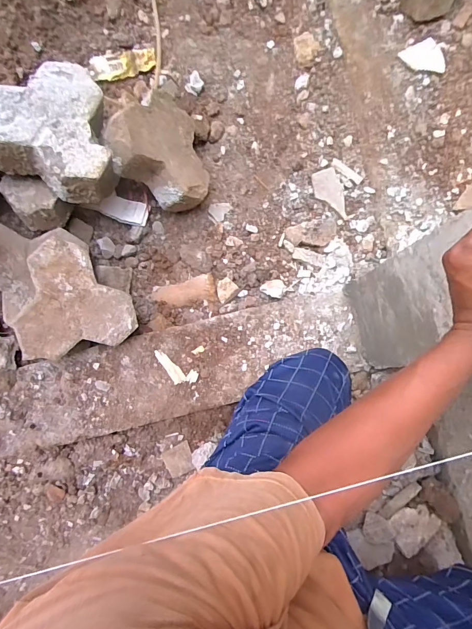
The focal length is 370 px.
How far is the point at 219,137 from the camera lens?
0.824m

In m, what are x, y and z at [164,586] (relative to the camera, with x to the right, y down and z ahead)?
(-0.039, 0.150, 0.176)

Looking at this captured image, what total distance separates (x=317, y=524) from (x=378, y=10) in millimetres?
1047

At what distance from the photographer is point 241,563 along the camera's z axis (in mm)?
212

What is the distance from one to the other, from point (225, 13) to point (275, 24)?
109 millimetres

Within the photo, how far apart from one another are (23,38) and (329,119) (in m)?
0.625

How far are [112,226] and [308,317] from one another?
43.2 cm

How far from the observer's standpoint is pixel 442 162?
867mm

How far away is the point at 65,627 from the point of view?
0.141 m

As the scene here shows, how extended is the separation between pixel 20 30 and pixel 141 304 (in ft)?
1.858

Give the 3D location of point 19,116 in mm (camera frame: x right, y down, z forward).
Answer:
(-320, -282, 569)

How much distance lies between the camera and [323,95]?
88.5cm

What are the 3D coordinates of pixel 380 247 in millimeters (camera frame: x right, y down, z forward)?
(295, -126, 819)

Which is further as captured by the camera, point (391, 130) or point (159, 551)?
point (391, 130)

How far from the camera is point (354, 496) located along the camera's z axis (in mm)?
317

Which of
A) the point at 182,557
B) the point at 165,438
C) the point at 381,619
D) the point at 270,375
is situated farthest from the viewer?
the point at 165,438

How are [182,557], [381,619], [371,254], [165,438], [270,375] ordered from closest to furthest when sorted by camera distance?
[182,557]
[381,619]
[270,375]
[165,438]
[371,254]

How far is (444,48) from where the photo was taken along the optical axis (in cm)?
90.1

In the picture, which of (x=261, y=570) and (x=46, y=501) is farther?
(x=46, y=501)

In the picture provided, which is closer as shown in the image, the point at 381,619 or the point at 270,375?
the point at 381,619

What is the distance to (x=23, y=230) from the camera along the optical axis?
2.298 feet

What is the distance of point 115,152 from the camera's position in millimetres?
631
